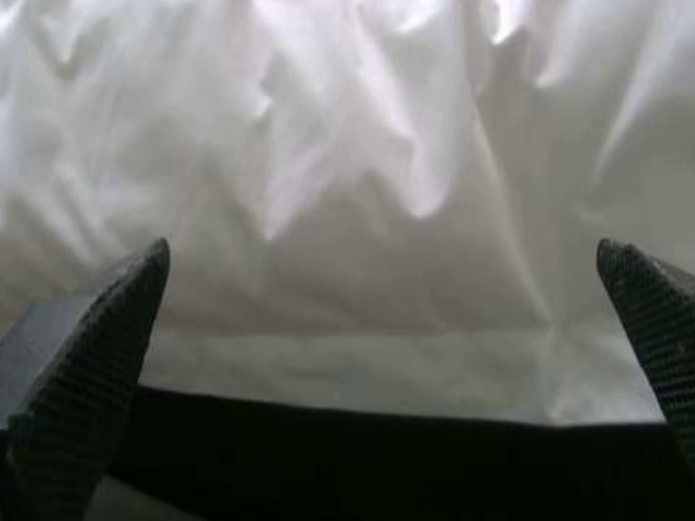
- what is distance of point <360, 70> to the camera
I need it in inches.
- Roughly 7.5 inches.
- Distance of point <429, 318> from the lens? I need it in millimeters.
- Roughly 195 millimeters.
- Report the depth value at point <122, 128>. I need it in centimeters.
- Roughly 21.1 centimeters.
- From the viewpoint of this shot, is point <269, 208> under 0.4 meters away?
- Yes.
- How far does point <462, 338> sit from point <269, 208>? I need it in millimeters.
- Roughly 87 millimeters.
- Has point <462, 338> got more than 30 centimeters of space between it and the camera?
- No.
